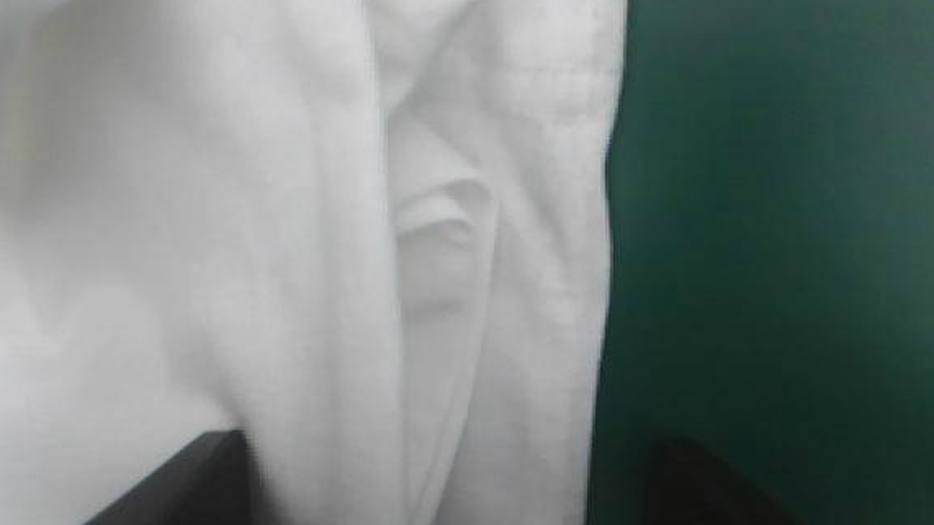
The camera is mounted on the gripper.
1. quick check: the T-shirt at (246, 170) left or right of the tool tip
Should be left.
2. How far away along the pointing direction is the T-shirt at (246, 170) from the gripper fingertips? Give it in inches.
I'd say 0.6 in.
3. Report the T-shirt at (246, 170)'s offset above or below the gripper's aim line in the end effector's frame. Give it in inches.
1.8 in up relative to the gripper axis.
